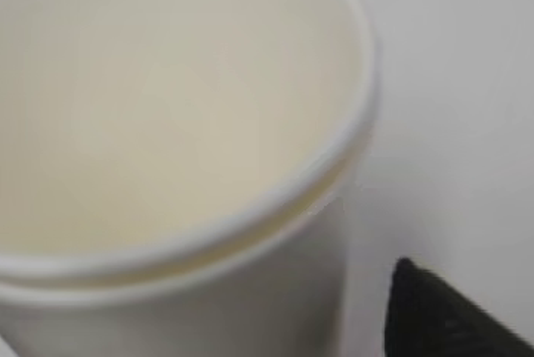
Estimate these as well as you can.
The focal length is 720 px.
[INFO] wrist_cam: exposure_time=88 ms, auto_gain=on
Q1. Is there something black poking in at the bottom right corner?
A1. Yes, there is.

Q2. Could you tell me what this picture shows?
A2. A blurry close-up of what look like nested pale paper cups against a light grey surface, with a dark object, probably part of the gripper, at the lower right.

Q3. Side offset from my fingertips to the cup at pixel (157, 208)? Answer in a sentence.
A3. The lateral offset of the cup at pixel (157, 208) from the gripper fingertips is 0.4 cm left.

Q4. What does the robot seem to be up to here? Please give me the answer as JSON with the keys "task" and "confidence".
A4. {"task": "possibly picking up or stacking paper cups", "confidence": "low"}

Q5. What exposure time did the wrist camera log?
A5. The log gives an exposure time of 88 ms.

